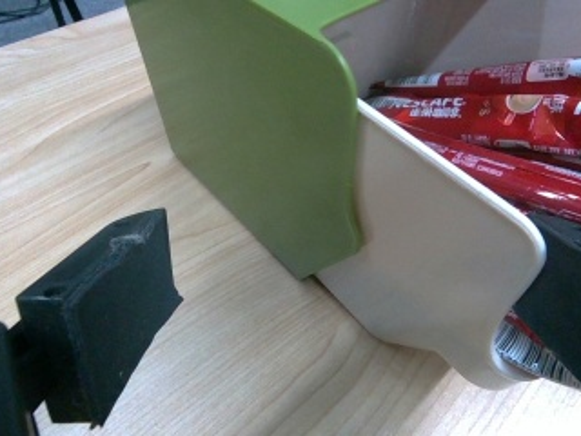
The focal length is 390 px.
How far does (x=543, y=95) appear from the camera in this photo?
0.144 metres

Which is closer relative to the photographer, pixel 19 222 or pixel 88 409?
pixel 88 409

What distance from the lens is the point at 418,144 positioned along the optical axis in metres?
0.084

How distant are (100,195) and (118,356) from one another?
185mm

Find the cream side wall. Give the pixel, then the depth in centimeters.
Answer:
[429,264], 10.4 centimeters

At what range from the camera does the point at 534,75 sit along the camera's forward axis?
5.86 inches

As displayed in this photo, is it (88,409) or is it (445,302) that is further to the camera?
(445,302)

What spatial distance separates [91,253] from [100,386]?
0.076 feet

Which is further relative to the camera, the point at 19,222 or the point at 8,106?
the point at 8,106

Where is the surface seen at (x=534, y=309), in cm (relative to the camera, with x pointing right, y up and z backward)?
(5.0, -1.9, -7.8)

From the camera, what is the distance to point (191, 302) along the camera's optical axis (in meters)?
0.194

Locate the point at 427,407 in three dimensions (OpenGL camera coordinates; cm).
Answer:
(5.9, -8.1, -16.5)

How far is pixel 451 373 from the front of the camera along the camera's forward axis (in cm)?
17.3

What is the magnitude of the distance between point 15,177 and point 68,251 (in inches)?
2.80

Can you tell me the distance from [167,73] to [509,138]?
5.85 inches

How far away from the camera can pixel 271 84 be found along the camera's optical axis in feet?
0.400

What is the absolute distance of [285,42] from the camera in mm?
106

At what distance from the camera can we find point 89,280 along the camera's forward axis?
0.064m
